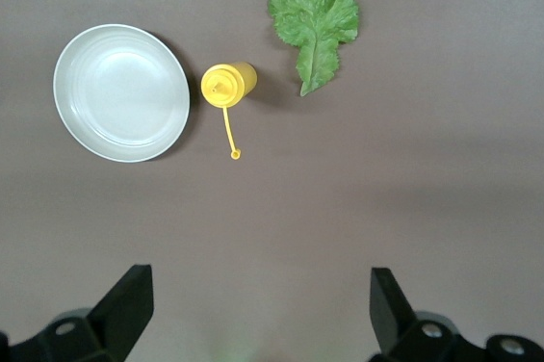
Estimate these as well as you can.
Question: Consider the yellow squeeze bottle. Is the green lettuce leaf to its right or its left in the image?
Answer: right

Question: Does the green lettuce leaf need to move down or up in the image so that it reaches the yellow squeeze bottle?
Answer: down

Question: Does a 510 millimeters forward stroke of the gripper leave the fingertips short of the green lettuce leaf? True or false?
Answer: false

